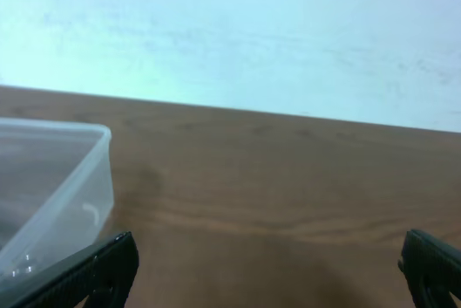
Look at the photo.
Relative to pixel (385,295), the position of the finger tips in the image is higher.
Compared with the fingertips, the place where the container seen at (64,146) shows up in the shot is higher.
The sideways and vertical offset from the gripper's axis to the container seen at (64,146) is 22 cm to the left and 5 cm down.
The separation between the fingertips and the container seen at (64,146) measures 30 cm.
